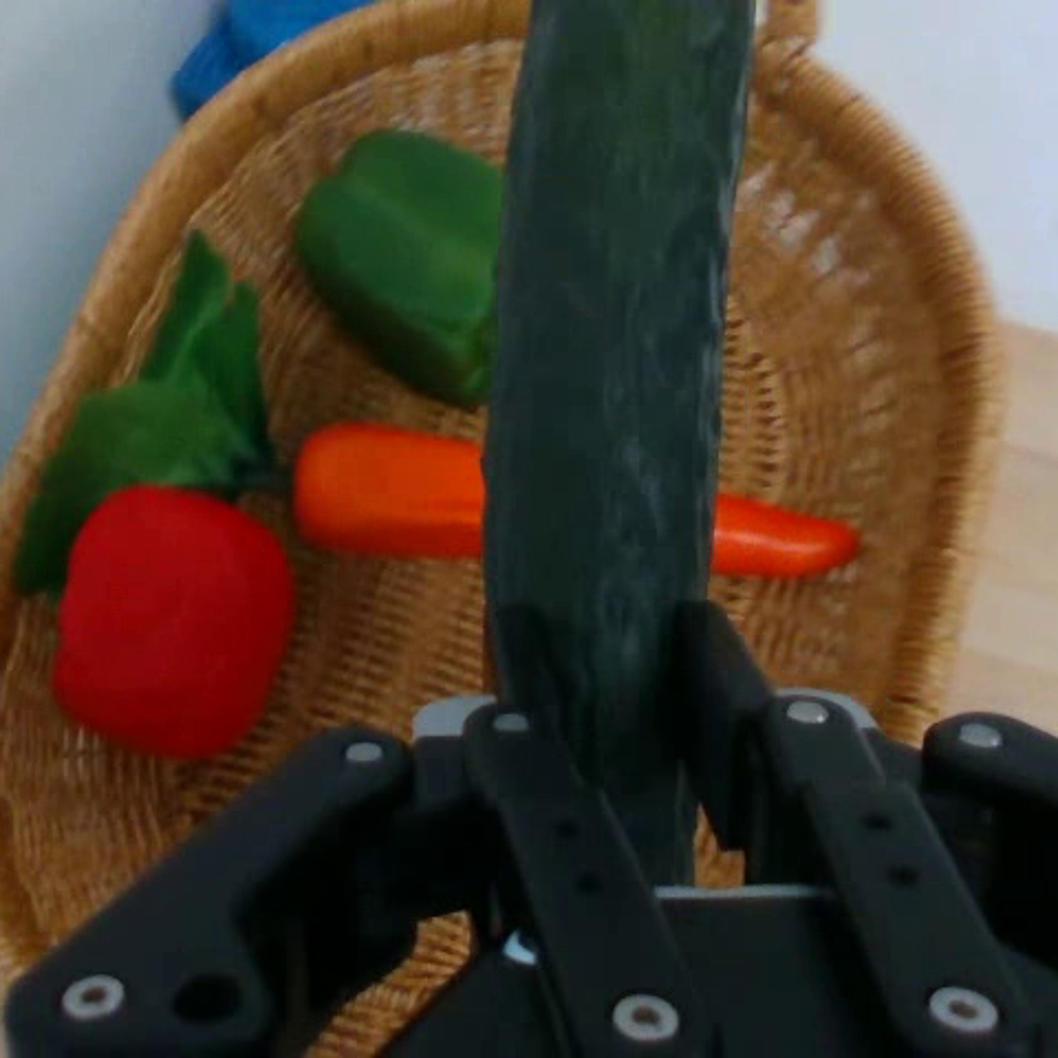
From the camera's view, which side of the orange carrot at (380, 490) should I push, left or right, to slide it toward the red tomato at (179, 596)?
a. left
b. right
b

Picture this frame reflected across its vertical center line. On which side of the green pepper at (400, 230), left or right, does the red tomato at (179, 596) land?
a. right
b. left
a

